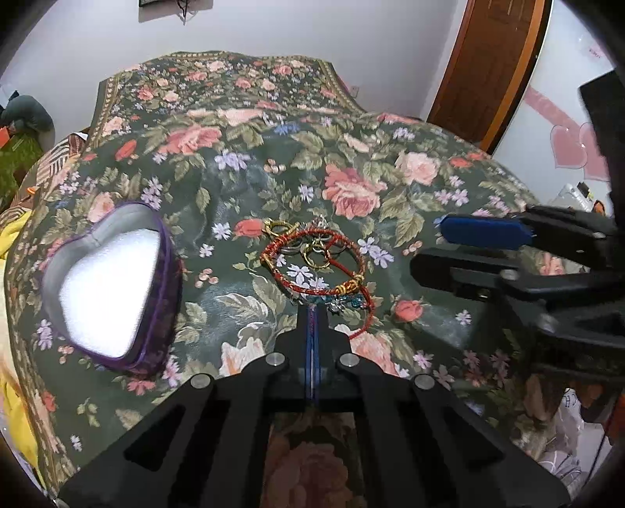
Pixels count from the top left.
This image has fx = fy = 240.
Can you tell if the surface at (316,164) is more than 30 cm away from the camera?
No.

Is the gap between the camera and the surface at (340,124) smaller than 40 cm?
Yes.

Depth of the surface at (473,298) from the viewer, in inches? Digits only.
3.1

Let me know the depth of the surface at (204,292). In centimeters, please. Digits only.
13.1

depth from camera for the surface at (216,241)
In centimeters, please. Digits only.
16.0

